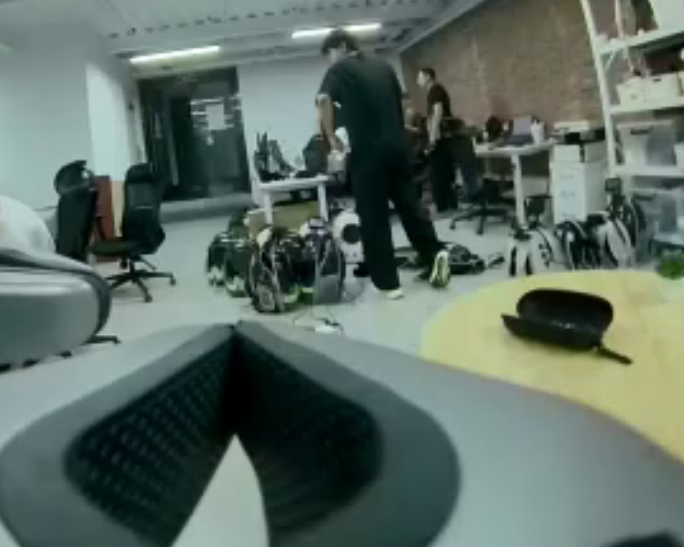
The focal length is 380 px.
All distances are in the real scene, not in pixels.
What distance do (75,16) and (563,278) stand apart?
4.638m

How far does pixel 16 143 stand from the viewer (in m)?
3.082

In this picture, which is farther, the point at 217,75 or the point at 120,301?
the point at 217,75

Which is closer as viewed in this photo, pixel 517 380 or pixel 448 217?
pixel 517 380

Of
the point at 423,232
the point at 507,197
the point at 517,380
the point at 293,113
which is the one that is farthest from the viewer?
the point at 293,113

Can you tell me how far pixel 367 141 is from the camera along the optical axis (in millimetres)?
2264

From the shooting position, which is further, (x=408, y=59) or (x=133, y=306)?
(x=408, y=59)

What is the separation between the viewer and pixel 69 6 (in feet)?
8.299

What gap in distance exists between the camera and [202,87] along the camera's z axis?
4245mm

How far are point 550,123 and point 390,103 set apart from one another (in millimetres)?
2476

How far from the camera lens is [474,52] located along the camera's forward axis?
4443mm

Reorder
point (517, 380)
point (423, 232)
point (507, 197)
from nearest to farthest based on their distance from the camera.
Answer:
point (517, 380), point (423, 232), point (507, 197)

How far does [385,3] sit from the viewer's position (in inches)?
172.07

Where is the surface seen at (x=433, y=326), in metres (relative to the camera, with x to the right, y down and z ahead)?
(0.166, 0.100, 0.753)

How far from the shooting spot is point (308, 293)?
8.699 ft

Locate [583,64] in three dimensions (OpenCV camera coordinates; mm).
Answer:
(2368, -1696, 3120)

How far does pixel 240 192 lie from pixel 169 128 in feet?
4.160

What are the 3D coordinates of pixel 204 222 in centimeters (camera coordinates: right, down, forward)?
(-176.0, -60.0, 479.0)

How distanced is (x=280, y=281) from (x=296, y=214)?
1.023 metres

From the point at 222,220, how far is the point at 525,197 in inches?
139.91

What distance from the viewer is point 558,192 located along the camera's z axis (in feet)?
11.030

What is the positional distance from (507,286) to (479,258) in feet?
7.327

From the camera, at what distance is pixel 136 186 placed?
2964 mm
